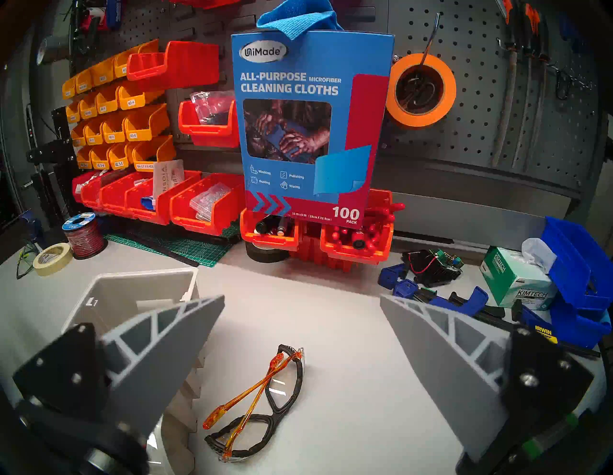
**Question:** Need the closer of the spot at <173, 189> and the spot at <308, 182> to the camera.
**Answer:** the spot at <308, 182>

**Question:** Looking at this photo, would you say the spot at <449, 348> is nearer to the camera than the spot at <314, 277>?
**Answer:** yes

**Question:** What's the camera's distance to the spot at <165, 358> (centimeters)?
**Answer:** approximately 6.3 centimeters

**Question:** Taking depth into account, what's the distance between the spot at <172, 219> and the spot at <314, 277> (centimeters)?
**Answer:** approximately 30.1 centimeters

